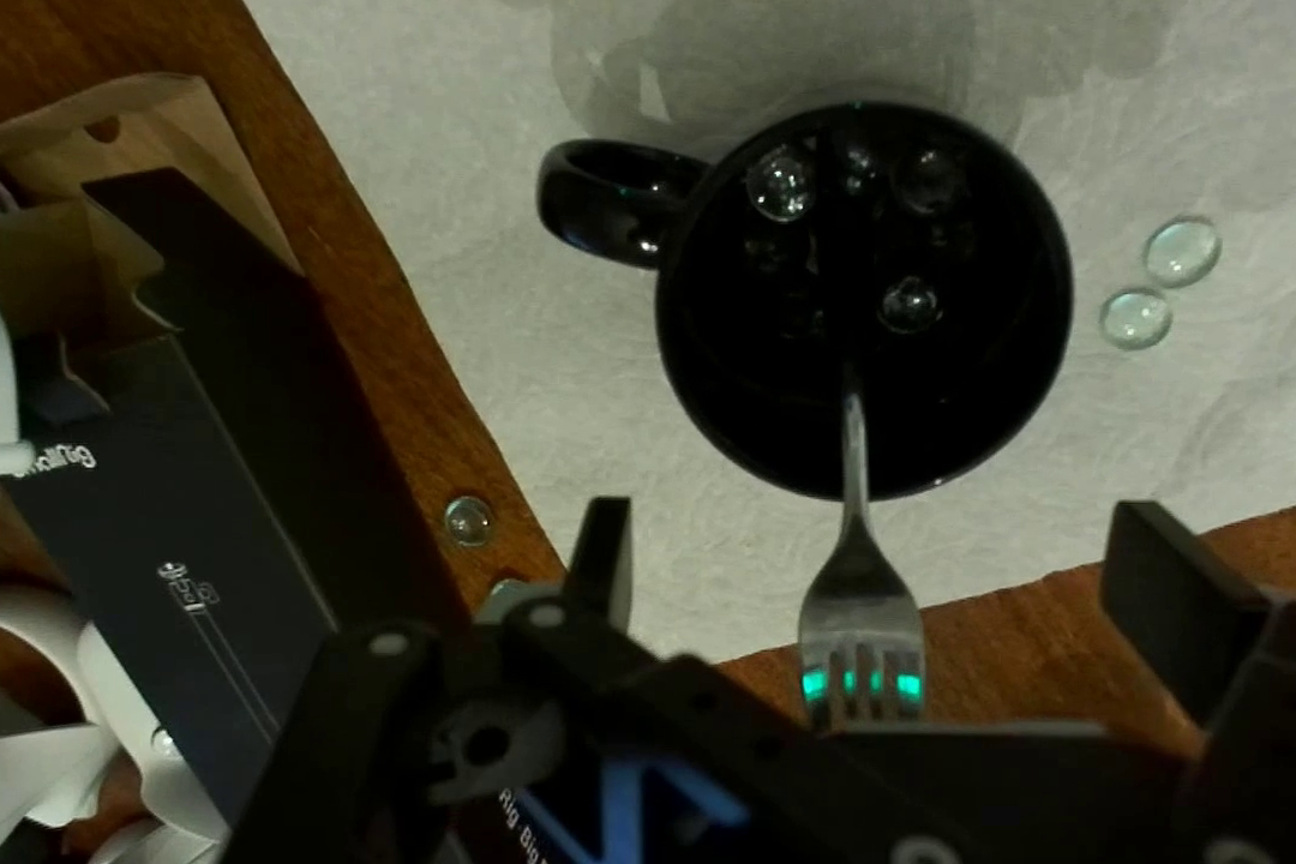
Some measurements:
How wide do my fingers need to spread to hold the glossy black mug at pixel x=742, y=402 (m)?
0.081 meters
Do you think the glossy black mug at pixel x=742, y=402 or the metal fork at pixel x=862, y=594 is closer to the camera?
The metal fork
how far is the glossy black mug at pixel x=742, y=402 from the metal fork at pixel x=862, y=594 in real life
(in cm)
5.2 centimeters
